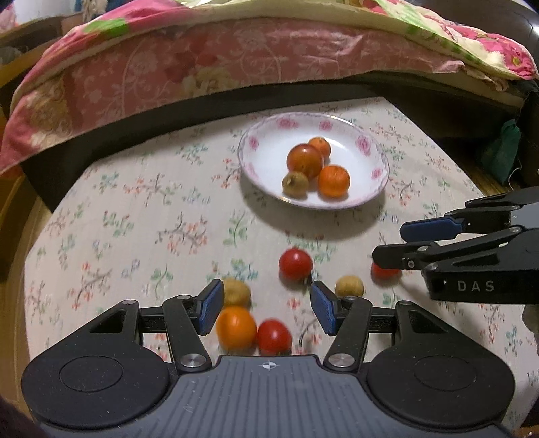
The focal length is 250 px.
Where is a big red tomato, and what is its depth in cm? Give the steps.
Location: (304, 159)
Edges: (289, 152), (320, 170)
Span in the image = sqrt((320 - 289)^2 + (170 - 152)^2) = 36 px
Actual span ≈ 3.9 cm
Depth = focal length * actual span / span in the image = 250 * 3.9 / 36 = 27.1 cm
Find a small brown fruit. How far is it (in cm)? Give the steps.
Location: (295, 184)
Edges: (282, 180), (308, 189)
Span in the image = sqrt((308 - 282)^2 + (189 - 180)^2) = 28 px
Actual span ≈ 2.9 cm
Depth = focal length * actual span / span in the image = 250 * 2.9 / 28 = 25.9 cm
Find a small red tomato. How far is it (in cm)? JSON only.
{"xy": [273, 336], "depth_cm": 16.5}
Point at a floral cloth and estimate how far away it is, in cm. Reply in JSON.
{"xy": [135, 209], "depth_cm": 26.0}
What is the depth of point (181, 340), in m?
0.07
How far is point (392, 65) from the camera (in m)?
0.37
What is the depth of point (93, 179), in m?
0.29
